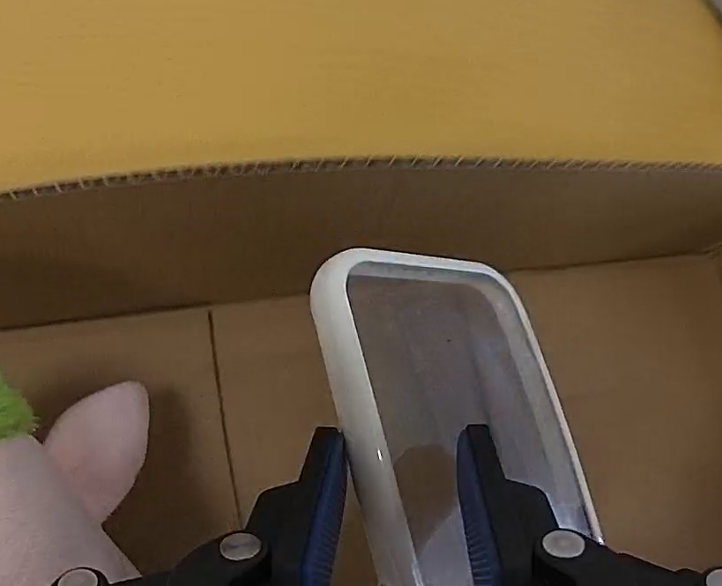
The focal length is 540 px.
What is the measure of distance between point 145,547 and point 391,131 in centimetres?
20.6

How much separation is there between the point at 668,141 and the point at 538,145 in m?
0.111

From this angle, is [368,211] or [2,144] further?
[2,144]

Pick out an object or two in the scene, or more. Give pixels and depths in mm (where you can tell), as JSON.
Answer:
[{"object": "open cardboard box", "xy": [307, 219], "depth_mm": 168}, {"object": "yellow table", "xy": [221, 40], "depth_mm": 261}, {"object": "clear phone case", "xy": [442, 464]}]

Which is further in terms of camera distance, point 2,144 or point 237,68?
point 237,68

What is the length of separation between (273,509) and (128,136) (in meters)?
0.194

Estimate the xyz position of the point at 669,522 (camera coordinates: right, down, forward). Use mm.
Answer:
(128, 97, 186)

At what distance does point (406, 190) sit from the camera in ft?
0.547

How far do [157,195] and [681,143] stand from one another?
0.321m

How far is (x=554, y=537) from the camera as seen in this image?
0.076 m

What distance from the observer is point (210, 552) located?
0.249 ft

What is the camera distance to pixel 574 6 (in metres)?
0.350

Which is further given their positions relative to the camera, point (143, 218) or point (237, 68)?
point (237, 68)

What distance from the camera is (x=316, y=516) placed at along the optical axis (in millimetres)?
87

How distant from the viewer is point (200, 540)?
0.511ft

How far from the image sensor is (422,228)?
0.186 metres

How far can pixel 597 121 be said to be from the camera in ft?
0.955

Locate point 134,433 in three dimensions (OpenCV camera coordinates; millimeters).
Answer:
(-67, 41, 146)
